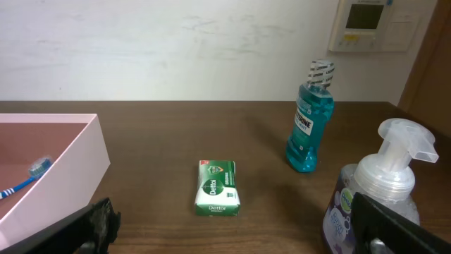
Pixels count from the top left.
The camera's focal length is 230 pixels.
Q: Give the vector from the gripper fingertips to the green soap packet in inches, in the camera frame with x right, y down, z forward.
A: (-0.3, 2.2, 7.7)
